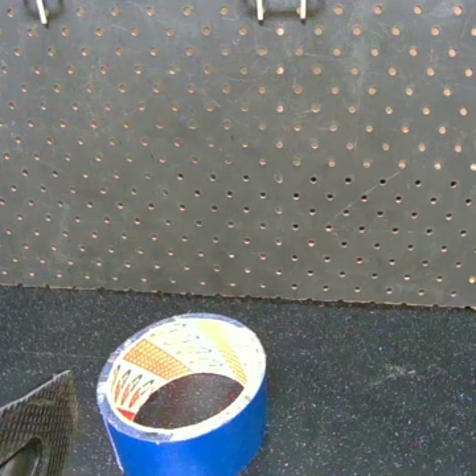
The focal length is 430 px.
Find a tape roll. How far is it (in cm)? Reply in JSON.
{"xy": [181, 382], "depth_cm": 29.0}
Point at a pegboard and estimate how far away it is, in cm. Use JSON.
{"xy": [431, 152], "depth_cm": 30.7}
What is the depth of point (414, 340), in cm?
32.0
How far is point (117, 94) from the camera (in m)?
0.316
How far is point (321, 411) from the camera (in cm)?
26.9
